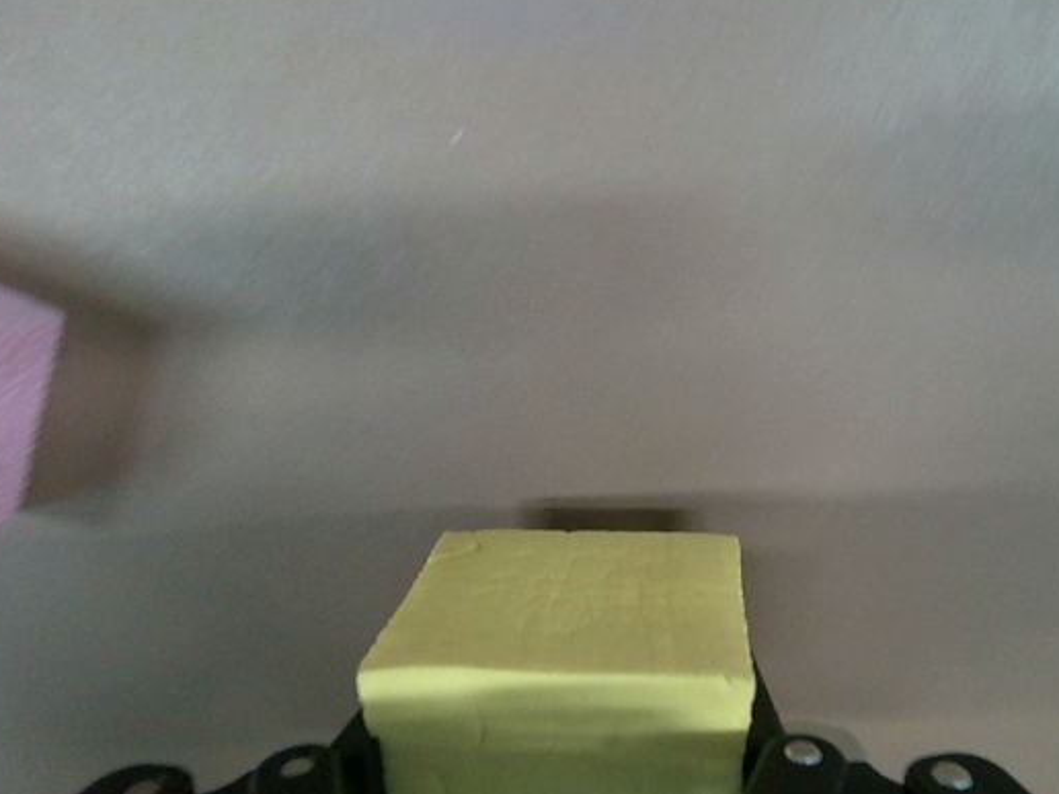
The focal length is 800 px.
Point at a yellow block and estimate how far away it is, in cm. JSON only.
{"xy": [555, 688], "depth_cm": 11.3}
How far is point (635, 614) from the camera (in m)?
0.13
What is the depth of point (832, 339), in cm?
17.8
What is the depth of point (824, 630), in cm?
19.7
